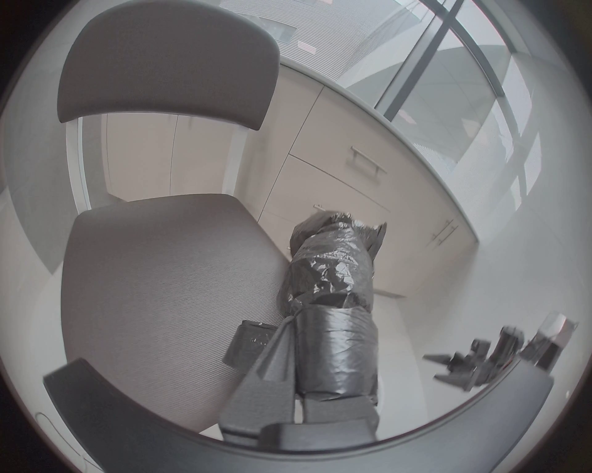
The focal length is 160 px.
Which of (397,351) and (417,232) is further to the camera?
(397,351)

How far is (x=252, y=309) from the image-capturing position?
7.95 inches

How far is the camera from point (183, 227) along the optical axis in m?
0.238

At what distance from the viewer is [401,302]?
1097 mm

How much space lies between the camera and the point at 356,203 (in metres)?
0.561

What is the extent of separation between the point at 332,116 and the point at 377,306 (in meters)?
1.156

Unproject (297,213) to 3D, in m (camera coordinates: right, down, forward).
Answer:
(0.007, -0.090, 0.595)

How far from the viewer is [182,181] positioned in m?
0.489

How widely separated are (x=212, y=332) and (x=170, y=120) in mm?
593

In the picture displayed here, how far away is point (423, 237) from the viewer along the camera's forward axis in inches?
26.10

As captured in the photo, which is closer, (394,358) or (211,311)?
(211,311)

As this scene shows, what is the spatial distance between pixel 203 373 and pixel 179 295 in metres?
0.097

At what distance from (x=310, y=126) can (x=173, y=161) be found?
468mm

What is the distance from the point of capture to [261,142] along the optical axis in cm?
42.4

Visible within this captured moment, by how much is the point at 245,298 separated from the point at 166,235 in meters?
0.160

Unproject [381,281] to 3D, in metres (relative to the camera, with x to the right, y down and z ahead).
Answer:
(0.544, 0.279, 0.912)

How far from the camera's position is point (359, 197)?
0.544m

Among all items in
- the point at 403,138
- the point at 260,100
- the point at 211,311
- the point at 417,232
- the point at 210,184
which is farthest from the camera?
the point at 417,232

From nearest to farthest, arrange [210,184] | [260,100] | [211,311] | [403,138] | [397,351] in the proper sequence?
[211,311]
[260,100]
[403,138]
[210,184]
[397,351]

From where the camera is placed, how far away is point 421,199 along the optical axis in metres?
0.532

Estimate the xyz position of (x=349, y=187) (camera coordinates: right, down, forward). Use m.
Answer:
(0.184, -0.173, 0.519)

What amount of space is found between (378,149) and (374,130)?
0.064 meters

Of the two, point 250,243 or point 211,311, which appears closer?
point 211,311
